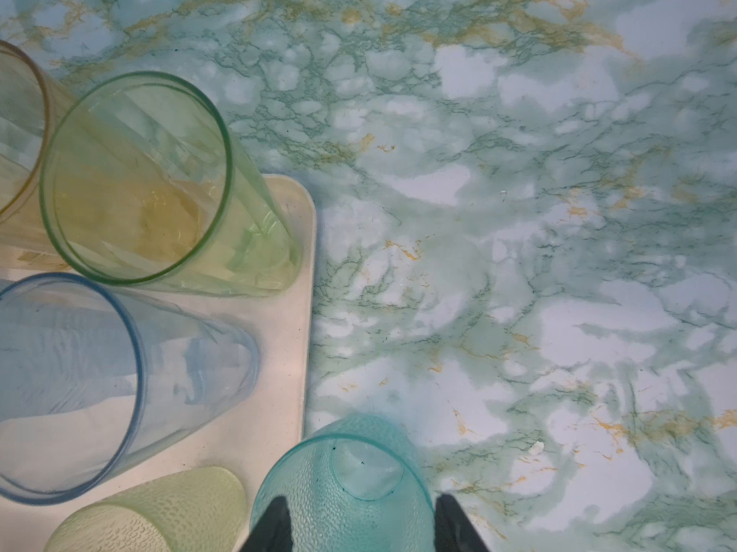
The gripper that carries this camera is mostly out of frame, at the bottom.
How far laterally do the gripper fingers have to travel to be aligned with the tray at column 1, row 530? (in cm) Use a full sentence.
The left/right displacement of the tray at column 1, row 530 relative to the tool tip is 27.6cm left.
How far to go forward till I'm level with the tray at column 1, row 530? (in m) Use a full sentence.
In the gripper's forward direction, the gap from the tips to the tray at column 1, row 530 measures 0.120m.
